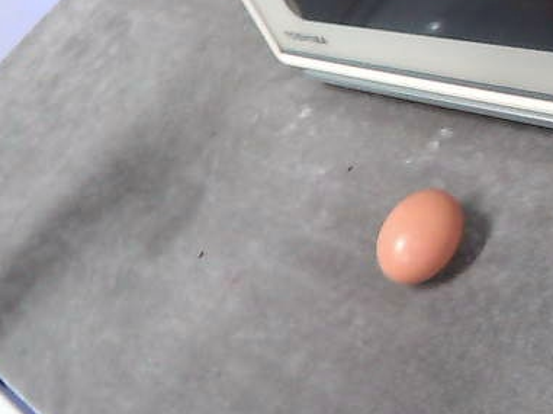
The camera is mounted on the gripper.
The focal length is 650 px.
Question: gripper aperture needed for the egg at pixel (x=421, y=231)? Answer in a sentence.
Answer: The egg at pixel (x=421, y=231) has a width of 4.3 cm.

